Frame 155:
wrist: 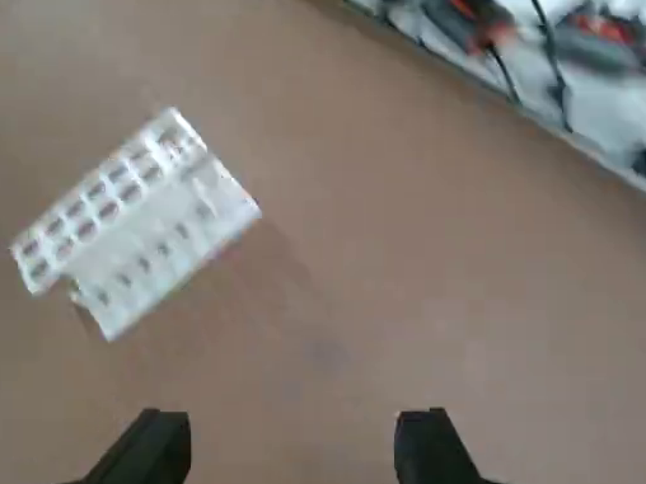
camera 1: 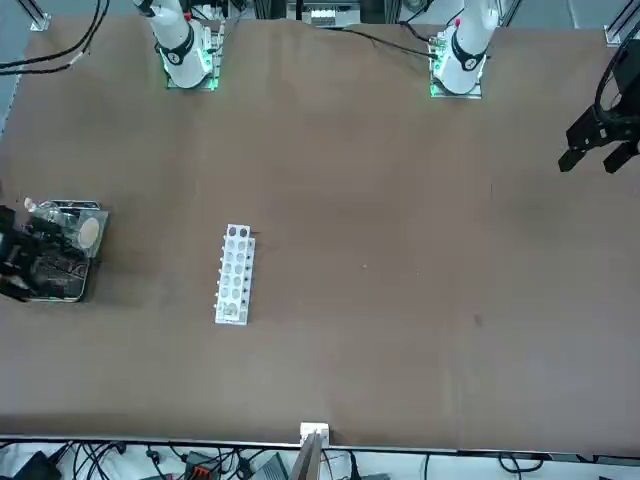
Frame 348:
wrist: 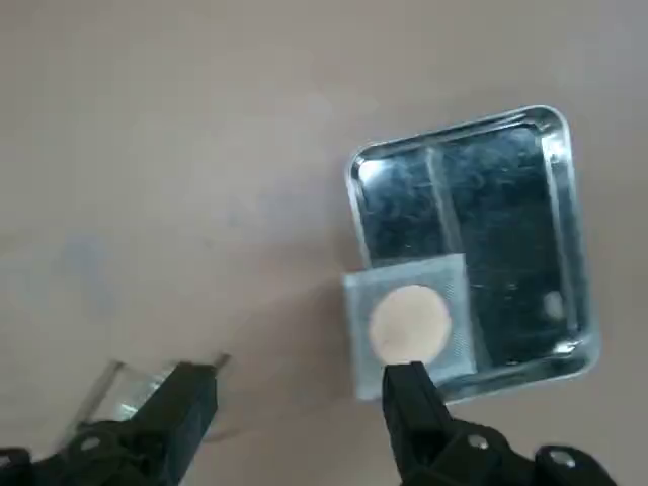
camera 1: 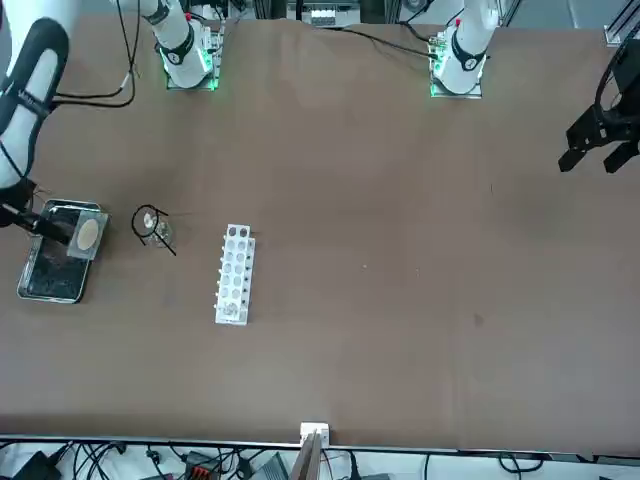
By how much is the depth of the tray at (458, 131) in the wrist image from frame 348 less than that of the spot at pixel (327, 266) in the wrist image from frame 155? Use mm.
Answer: 120
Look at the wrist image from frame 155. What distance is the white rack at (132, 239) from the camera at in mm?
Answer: 526
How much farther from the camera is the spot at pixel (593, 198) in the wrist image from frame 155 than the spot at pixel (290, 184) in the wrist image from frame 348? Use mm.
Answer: 57
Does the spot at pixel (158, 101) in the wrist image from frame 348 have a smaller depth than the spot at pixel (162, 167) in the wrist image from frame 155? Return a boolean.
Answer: true
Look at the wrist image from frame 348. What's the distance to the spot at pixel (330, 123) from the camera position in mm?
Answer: 370
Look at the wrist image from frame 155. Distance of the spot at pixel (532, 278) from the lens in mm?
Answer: 422
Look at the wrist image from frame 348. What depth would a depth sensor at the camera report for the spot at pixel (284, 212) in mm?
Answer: 381
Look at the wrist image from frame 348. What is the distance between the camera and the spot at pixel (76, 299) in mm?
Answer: 391
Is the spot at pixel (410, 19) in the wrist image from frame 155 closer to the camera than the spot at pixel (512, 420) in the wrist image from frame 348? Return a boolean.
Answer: false
